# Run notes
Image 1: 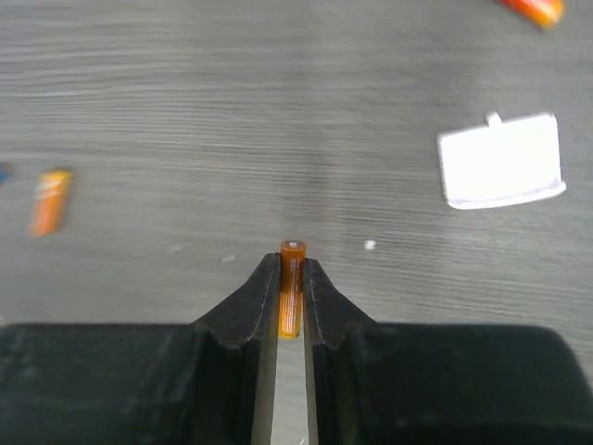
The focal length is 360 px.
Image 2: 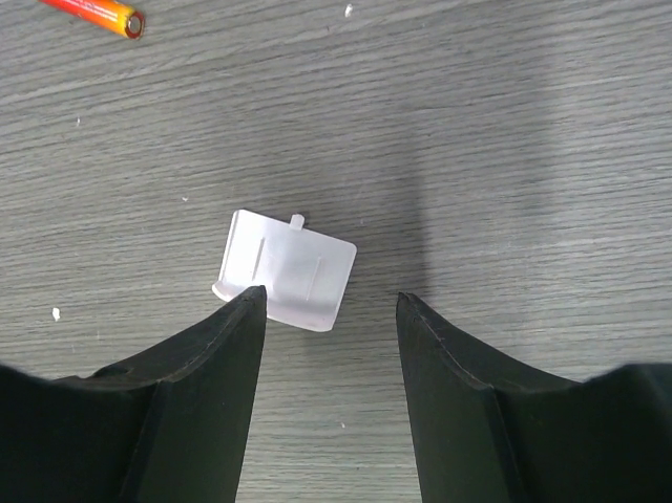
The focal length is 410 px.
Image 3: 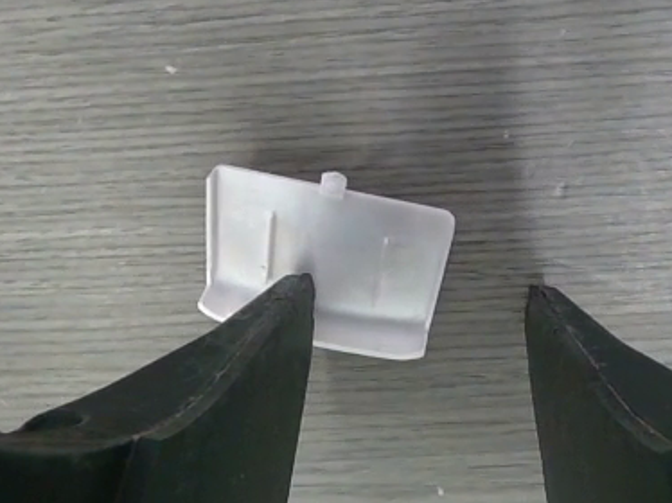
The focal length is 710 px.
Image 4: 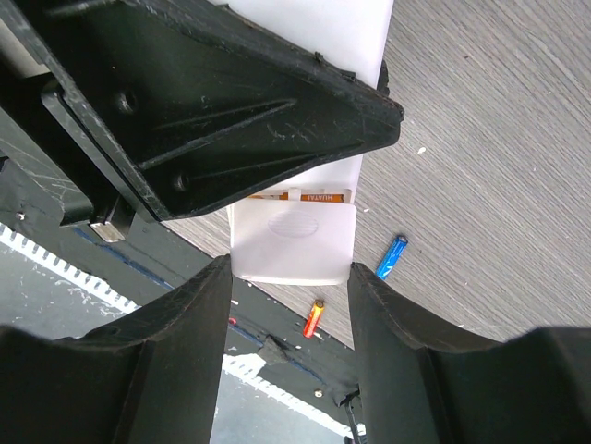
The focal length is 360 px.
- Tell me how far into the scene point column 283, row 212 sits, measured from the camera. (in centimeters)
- Roughly 13.8 centimeters
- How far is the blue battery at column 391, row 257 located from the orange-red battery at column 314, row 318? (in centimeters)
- Roughly 9.8 centimeters
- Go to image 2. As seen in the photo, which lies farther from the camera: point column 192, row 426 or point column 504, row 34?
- Point column 504, row 34
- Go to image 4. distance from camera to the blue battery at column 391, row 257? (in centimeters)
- Roughly 29.7 centimeters
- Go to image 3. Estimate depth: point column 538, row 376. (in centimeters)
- Roughly 12.6 centimeters
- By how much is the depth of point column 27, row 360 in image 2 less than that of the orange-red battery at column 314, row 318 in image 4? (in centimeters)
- 15.6 centimeters
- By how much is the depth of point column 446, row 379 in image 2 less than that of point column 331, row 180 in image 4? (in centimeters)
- 5.5 centimeters
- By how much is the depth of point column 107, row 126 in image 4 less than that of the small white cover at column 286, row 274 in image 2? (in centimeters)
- 7.6 centimeters
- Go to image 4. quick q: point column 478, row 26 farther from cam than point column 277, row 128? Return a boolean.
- True
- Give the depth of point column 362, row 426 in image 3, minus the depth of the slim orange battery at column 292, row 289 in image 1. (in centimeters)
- 2.6 centimeters
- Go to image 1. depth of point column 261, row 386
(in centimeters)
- Roughly 7.2 centimeters
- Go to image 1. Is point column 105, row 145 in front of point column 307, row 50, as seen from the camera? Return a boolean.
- False
